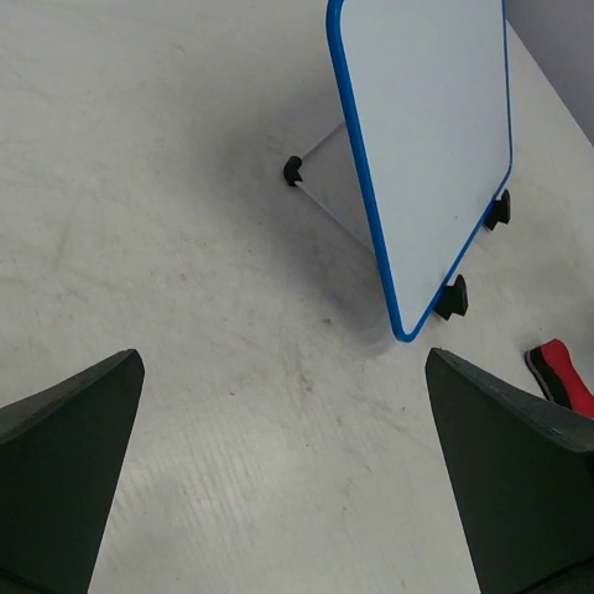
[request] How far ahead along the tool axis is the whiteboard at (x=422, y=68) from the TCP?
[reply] About 23.5 centimeters.
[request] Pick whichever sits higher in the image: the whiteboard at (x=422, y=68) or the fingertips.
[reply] The whiteboard at (x=422, y=68).
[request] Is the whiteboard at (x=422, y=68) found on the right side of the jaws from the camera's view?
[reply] Yes.
